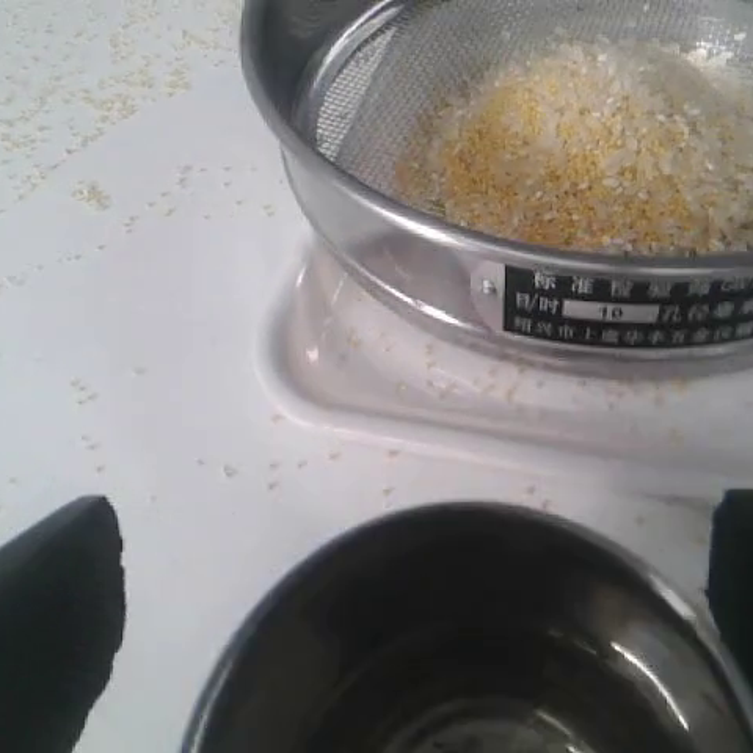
Stitching this image onto the left end of a panorama, would the label strip at (675, 300) sit nearer the stitch line than the far edge?
Answer: yes
If the label strip at (675, 300) should be pushed toward the sieve at (424, 267), do the fingers go on its right or left side in the camera image?
Answer: right
